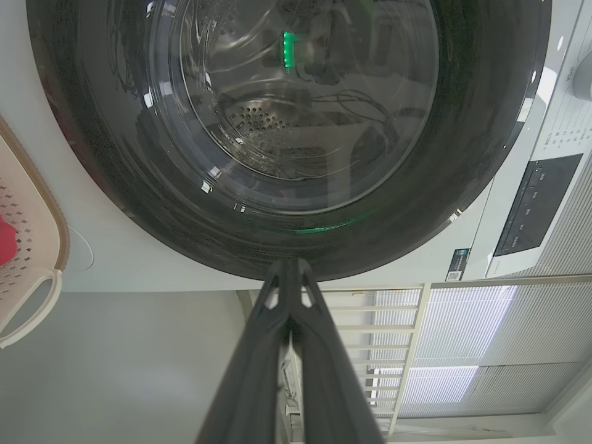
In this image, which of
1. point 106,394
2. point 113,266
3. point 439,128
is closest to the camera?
point 439,128

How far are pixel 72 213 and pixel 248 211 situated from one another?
25.0 cm

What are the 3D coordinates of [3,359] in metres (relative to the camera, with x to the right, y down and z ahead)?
(-0.462, 0.216, 0.441)

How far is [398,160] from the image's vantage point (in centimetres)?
36.6

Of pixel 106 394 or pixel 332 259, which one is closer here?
pixel 332 259

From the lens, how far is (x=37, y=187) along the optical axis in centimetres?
37.6

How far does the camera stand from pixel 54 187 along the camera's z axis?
1.317 feet

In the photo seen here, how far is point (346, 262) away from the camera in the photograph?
0.414 m

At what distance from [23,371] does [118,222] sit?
0.334 m

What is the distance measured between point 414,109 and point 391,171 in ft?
0.242

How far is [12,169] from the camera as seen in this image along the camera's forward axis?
14.23 inches

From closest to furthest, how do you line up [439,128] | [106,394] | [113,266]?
[439,128] → [113,266] → [106,394]

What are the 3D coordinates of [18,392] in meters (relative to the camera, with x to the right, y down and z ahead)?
(-0.465, 0.285, 0.465)

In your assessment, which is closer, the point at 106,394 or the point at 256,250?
the point at 256,250

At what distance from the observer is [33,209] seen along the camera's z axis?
0.387 metres

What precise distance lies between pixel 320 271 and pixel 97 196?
322mm

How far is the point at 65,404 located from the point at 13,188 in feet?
1.510

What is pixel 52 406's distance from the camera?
1.738 feet

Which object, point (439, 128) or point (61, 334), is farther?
point (61, 334)

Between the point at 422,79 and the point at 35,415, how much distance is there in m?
0.802

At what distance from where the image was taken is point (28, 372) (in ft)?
1.591

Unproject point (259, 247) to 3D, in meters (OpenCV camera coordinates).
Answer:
(-0.052, 0.037, 0.432)

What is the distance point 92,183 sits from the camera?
1.306 feet
